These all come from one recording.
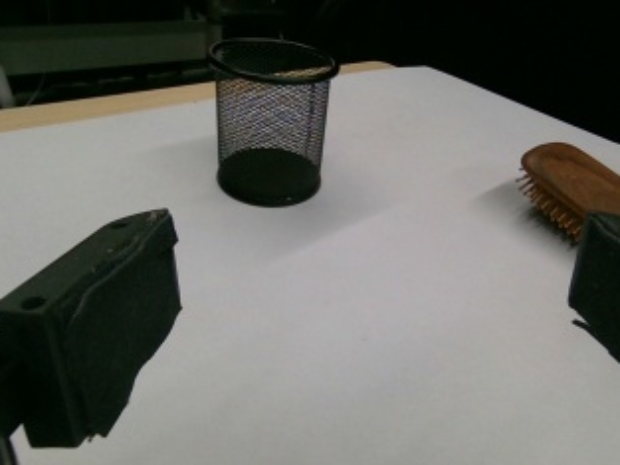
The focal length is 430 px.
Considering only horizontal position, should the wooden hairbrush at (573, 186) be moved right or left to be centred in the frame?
left

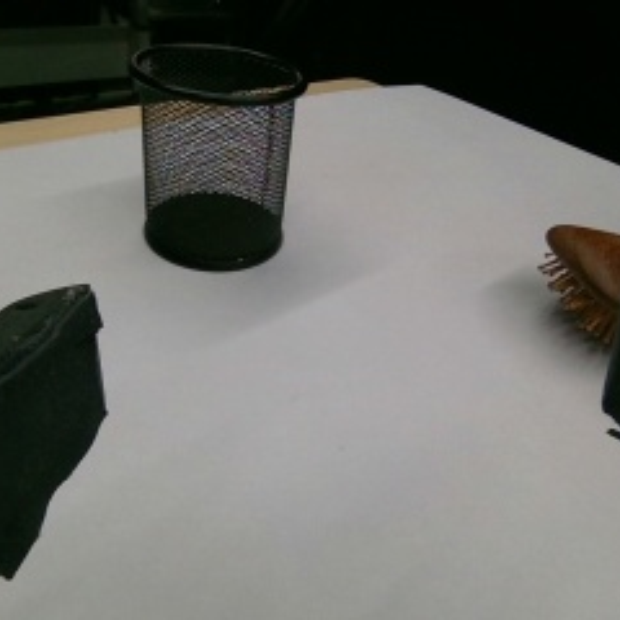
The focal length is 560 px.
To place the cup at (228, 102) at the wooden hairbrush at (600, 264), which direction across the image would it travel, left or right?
right

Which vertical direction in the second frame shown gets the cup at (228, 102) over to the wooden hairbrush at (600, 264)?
down

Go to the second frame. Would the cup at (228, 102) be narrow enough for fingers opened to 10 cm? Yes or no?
yes

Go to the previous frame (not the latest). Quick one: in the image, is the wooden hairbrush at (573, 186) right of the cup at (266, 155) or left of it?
right

